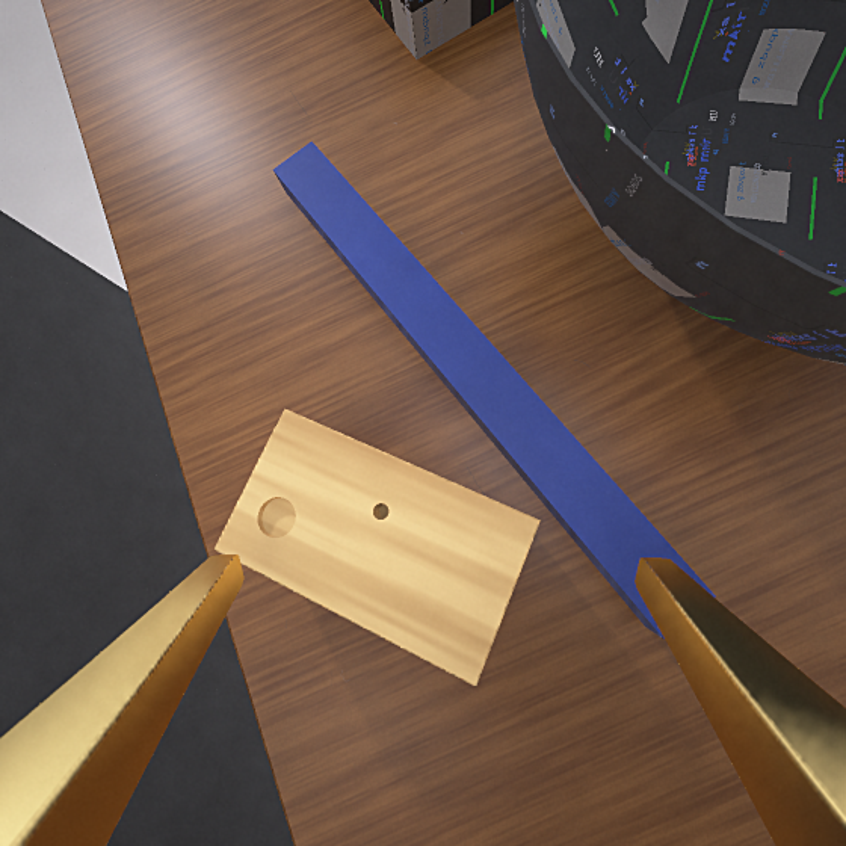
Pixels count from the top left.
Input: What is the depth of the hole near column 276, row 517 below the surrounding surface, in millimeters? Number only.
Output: 3
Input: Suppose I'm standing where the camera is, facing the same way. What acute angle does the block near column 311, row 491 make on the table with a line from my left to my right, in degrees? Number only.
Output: 24
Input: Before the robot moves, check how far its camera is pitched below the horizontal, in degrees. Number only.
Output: 77
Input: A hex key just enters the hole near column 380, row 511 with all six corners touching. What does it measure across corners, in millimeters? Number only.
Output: 5
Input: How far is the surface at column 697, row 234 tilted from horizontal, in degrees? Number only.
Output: 81
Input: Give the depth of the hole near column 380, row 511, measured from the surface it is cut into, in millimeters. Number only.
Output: 10
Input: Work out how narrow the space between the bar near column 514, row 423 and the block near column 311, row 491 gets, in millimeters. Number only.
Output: 10
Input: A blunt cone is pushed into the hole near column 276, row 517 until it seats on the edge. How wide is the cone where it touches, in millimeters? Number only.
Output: 12
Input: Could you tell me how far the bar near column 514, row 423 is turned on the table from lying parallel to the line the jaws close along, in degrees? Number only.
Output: 52
